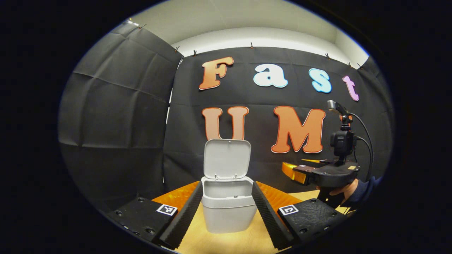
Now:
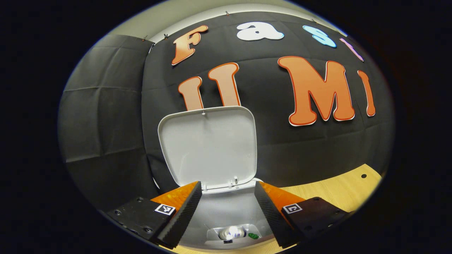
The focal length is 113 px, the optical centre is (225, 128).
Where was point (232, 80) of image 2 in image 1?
[242, 119]
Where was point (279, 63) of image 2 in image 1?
[274, 111]
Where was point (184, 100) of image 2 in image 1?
[205, 121]
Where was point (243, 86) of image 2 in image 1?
[248, 123]
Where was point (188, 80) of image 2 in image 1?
[212, 109]
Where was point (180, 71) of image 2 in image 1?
[206, 97]
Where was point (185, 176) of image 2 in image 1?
[210, 170]
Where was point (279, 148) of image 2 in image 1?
[262, 165]
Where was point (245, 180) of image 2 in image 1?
[241, 176]
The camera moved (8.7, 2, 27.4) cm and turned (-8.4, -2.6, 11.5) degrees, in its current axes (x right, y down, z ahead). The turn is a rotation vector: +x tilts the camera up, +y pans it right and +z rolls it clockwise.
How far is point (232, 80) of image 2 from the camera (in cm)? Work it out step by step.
Same point in image 1: (242, 119)
Lens distortion: too large to triangulate
Depth ≈ 41.4 cm
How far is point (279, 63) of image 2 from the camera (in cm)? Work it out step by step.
Same point in image 1: (274, 111)
Lens distortion: too large to triangulate
Depth ≈ 36.4 cm
